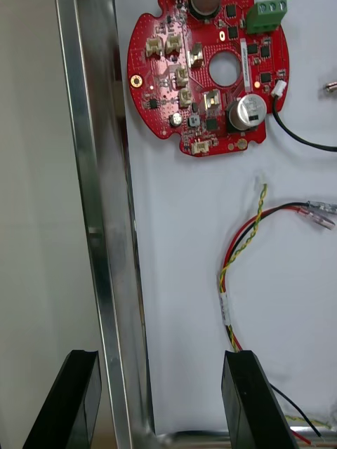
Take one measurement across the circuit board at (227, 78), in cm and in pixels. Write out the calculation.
Real size ≈ 8.9 cm
Opposite edges: (128, 78), (288, 78)
Size in the image = 288 − 128 = 160 px
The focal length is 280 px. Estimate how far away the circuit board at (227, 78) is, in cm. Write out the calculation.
Depth = focal length × real size / size in the image = 280 × 8.9 / 160 = 15.6 cm
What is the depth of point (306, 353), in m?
0.189
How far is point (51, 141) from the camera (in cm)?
17.2
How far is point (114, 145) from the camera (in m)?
0.156
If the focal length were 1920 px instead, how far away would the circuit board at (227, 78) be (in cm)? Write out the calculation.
Depth = focal length × real size / size in the image = 1920 × 8.9 / 160 = 106.8 cm
